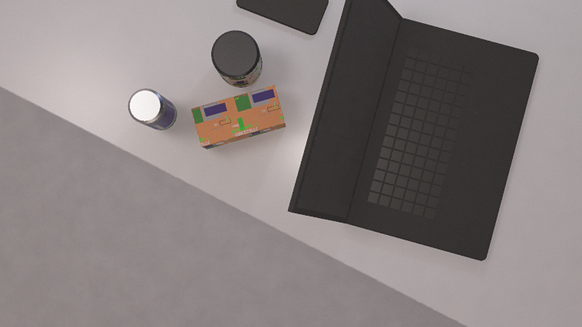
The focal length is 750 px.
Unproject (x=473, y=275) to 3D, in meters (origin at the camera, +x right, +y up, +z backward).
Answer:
(0.298, -0.182, -1.224)

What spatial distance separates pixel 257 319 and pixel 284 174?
926mm

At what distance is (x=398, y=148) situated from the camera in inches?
48.03

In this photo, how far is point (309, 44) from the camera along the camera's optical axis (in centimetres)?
124.0

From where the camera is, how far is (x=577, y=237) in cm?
122.5

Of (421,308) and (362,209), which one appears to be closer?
(362,209)

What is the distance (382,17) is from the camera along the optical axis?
1.151m

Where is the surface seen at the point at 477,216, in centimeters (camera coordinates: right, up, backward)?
(30.2, -8.7, -121.6)

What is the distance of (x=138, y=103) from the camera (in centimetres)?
110.5

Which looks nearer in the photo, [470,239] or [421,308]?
[470,239]

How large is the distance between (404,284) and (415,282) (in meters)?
0.018

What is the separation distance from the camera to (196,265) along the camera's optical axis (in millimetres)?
2065

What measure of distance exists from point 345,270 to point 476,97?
943mm

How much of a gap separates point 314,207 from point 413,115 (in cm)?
25.8

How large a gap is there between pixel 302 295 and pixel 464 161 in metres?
0.950

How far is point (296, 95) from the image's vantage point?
123.8 centimetres

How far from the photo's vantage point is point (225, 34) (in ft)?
3.716

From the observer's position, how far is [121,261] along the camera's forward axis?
2.068 m

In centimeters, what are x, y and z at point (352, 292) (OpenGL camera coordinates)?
(17.0, -35.4, -205.9)

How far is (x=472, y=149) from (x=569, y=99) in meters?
0.182
